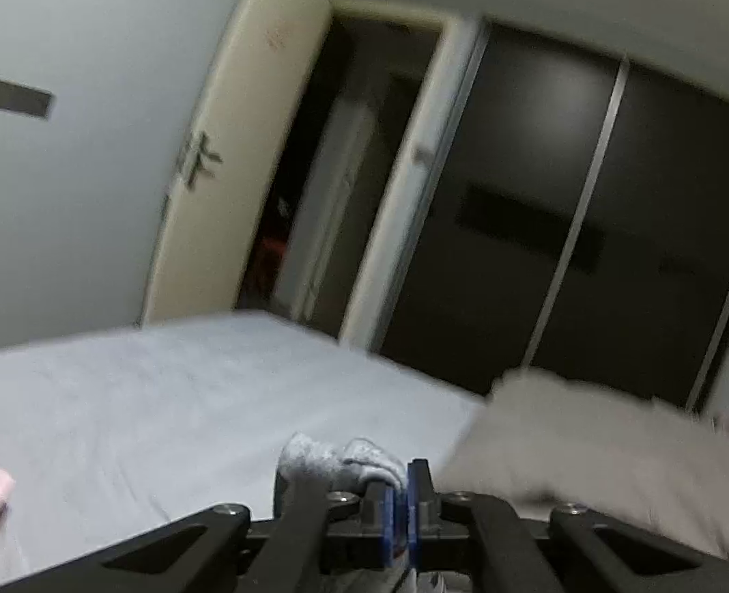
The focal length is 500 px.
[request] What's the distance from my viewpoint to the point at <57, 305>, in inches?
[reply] around 70 inches
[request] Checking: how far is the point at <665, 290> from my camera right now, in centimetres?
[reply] around 219 centimetres
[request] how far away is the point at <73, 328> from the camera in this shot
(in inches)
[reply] around 74 inches
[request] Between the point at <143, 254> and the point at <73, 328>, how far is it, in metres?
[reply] around 0.47 metres
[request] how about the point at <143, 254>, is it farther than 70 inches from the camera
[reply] yes
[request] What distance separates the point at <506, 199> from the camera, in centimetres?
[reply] around 244 centimetres
